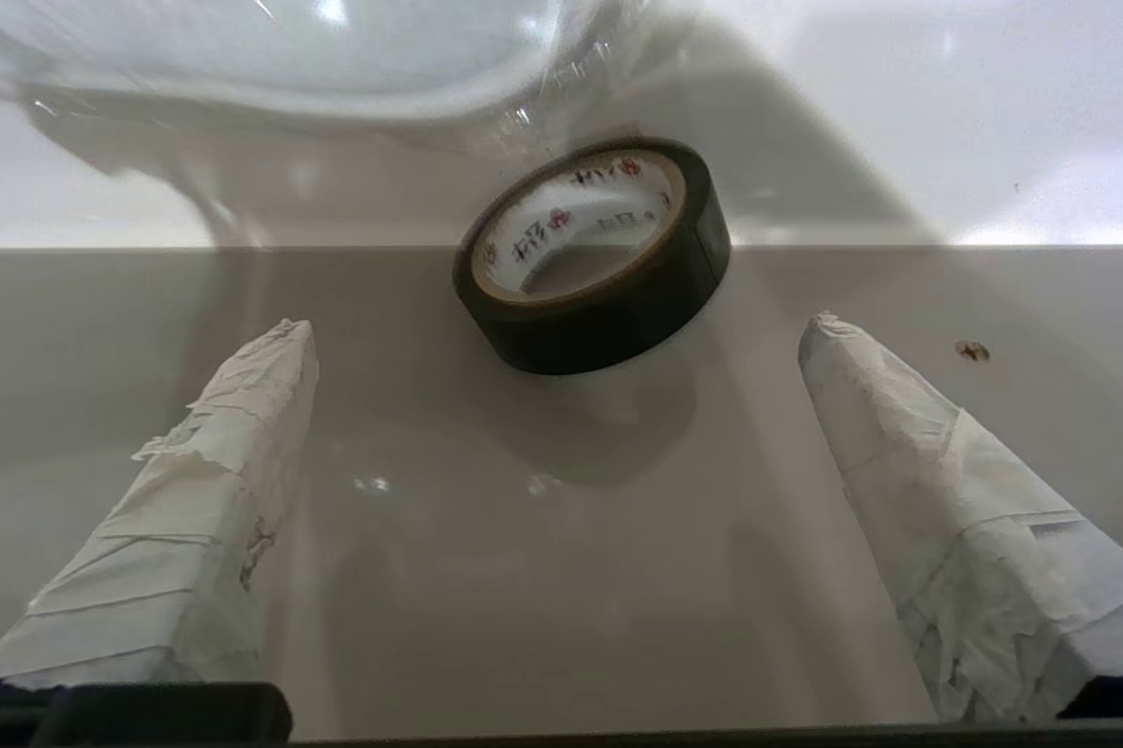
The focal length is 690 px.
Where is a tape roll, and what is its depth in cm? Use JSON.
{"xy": [594, 250], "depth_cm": 21.3}
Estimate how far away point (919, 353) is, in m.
0.181
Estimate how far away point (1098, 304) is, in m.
0.188
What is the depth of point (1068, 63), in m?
0.173
